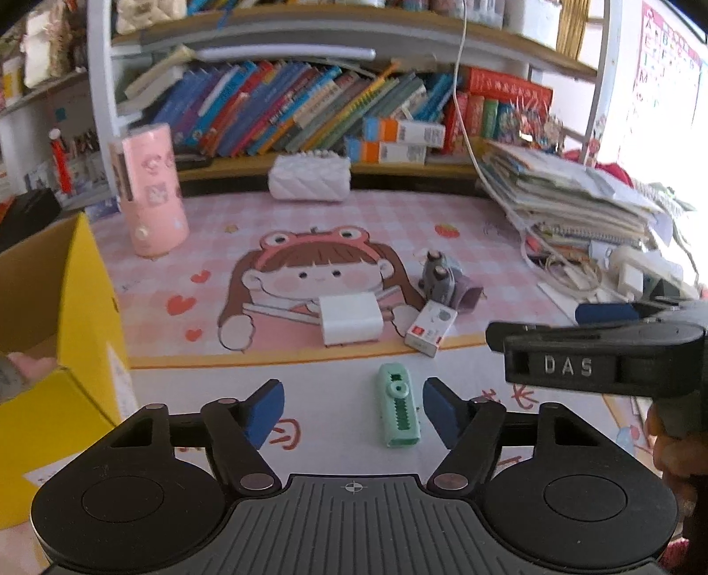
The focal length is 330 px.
Edge to edge, how wide is the mint green utility knife located at (397, 412)?
(A) 12 mm
(B) 25 mm
(C) 6 mm
(D) 51 mm
(B)

From this vantage point, how far off is the yellow cardboard box located at (75, 319)?
(A) 259 mm
(B) 145 mm
(B)

Find the distance between the mint green utility knife located at (397, 412) and the yellow cardboard box located at (75, 319).
(A) 148 mm
(B) 221 mm
(C) 99 mm
(B)

